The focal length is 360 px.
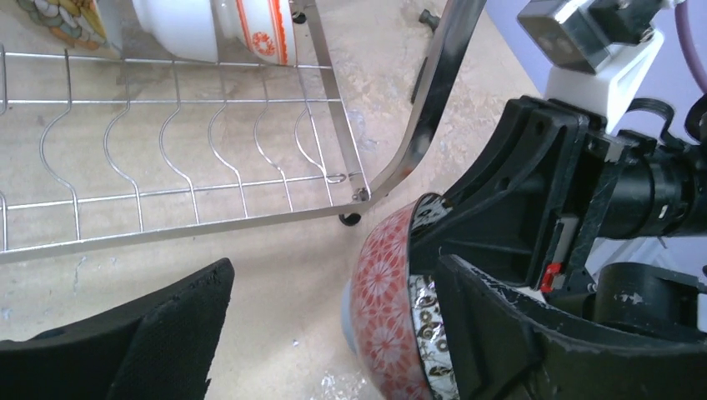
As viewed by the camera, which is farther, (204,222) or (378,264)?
(204,222)

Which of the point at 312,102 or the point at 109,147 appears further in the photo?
the point at 312,102

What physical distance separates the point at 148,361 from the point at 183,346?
1.7 cm

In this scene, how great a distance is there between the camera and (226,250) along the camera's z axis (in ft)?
1.064

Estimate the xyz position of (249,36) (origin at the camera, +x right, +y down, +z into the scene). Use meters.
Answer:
(-0.093, -0.143, 0.304)

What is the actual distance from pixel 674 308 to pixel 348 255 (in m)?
0.287

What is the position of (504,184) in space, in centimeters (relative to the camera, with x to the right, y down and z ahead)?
(7.5, -1.0, 18.4)

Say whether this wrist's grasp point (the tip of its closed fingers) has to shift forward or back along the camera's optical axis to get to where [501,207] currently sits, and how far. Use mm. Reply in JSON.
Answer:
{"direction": "forward", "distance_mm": 39}

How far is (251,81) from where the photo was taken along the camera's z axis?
39.0 cm

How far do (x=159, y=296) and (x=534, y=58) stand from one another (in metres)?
0.654

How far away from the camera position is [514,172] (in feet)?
0.586

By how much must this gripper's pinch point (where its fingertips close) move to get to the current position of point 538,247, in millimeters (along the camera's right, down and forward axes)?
(101, -2, 38)

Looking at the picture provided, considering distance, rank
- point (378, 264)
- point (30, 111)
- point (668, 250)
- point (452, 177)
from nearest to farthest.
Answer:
point (378, 264) → point (30, 111) → point (452, 177) → point (668, 250)

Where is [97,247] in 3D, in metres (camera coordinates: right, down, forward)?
(-0.208, 0.035, 0.282)

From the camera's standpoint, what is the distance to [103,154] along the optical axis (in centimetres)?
31.2

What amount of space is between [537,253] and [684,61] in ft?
1.532

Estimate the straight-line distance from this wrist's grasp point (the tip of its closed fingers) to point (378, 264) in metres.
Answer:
0.036

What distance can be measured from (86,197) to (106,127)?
0.225ft

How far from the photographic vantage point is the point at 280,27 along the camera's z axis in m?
0.293

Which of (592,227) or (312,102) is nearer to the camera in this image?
(592,227)

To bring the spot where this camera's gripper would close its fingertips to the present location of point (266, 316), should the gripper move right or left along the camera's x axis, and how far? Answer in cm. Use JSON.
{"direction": "left", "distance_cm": 7.5}

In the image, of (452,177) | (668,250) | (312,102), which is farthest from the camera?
(668,250)

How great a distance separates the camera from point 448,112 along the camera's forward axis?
489mm

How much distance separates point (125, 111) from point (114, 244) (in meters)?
0.127

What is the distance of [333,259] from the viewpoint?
1.178ft

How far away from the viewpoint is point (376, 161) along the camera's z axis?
0.418 meters

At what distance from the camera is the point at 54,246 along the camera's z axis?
25.7 cm
